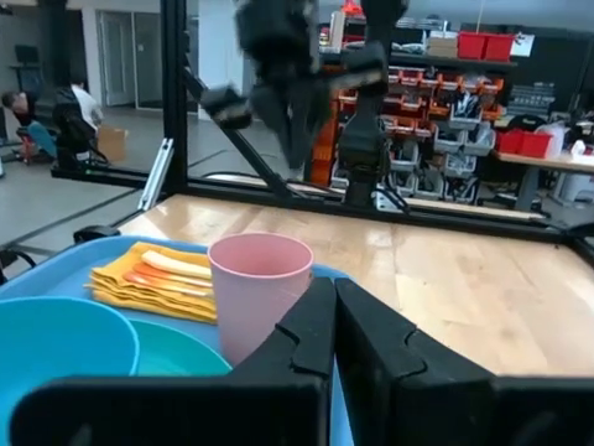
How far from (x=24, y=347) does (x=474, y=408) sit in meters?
0.31

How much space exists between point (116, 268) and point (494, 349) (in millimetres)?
420

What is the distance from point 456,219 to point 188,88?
0.54 m

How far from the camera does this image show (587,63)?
11.478ft

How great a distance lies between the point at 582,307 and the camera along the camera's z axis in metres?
0.50

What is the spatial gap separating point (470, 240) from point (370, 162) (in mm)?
215

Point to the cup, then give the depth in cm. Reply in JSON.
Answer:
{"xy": [259, 291], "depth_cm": 27.8}

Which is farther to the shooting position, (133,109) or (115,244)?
(133,109)

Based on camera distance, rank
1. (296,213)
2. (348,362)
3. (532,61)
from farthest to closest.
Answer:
(532,61) > (296,213) > (348,362)

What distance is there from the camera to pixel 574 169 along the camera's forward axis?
2.11 metres

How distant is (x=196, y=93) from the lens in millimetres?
724

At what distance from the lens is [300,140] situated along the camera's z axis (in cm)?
37.3

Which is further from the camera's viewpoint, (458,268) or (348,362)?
(458,268)

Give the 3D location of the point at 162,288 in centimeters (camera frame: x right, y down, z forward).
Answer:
(-14.8, 7.1, 43.6)

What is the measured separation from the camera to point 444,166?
230.3cm

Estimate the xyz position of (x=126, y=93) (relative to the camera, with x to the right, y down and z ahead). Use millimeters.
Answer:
(-2149, -1631, 4996)

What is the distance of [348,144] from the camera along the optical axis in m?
0.69

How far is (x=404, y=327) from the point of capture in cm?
7.2
